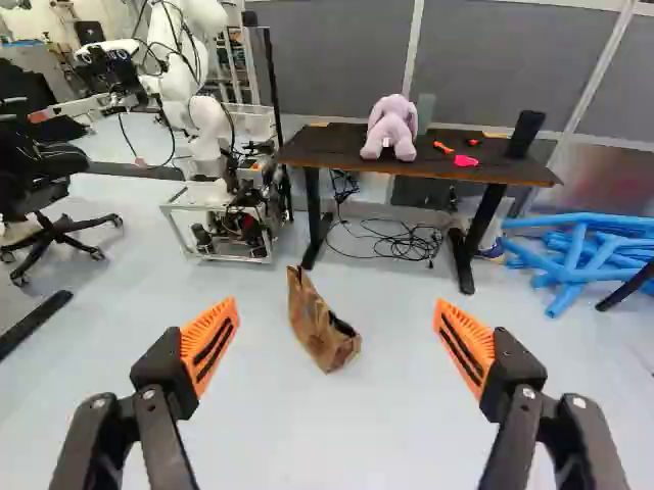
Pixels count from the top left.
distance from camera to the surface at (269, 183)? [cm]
Measured from the camera, the surface at (269, 183) is 127.8cm away.
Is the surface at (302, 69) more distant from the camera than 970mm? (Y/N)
Y.
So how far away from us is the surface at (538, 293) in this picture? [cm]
From where the picture was taken, the surface at (538, 293) is about 132.1cm away.
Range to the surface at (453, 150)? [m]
The surface at (453, 150) lies at roughly 1.060m from the camera.
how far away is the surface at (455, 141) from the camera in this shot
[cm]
The distance from the camera to the surface at (455, 141) is 117.3cm.
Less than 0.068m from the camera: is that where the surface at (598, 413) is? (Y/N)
N.
